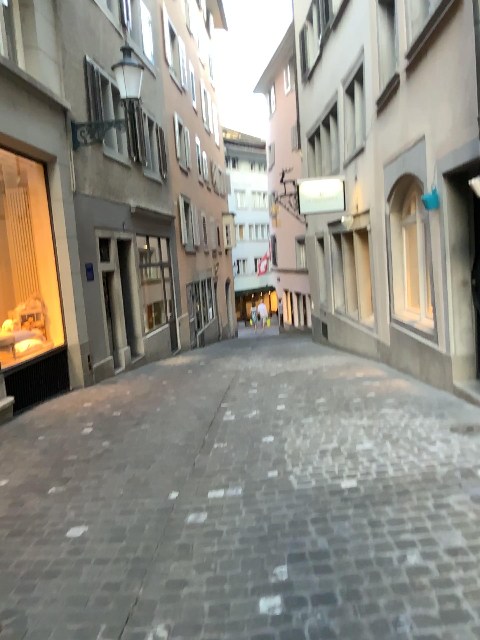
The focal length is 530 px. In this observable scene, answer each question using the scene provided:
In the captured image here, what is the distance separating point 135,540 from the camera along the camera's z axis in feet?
9.38

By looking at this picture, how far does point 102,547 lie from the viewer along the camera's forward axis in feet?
9.15

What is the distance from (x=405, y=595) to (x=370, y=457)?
1648mm

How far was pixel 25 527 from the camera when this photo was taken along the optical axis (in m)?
3.06

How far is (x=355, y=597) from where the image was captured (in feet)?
7.13

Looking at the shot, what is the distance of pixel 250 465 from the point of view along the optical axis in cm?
393

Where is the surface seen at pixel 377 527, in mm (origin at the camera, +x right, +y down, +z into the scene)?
(720, 1115, 2742)

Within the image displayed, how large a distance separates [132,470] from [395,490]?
195 centimetres

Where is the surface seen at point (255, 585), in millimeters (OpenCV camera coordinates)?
(71, 1208, 2342)

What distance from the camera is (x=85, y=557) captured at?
269 cm

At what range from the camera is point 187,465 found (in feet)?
13.4

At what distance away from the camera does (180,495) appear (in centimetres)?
347

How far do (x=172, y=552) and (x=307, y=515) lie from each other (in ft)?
2.56

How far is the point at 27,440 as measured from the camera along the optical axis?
4992mm

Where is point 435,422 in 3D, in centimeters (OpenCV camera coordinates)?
(165, 92, 445)
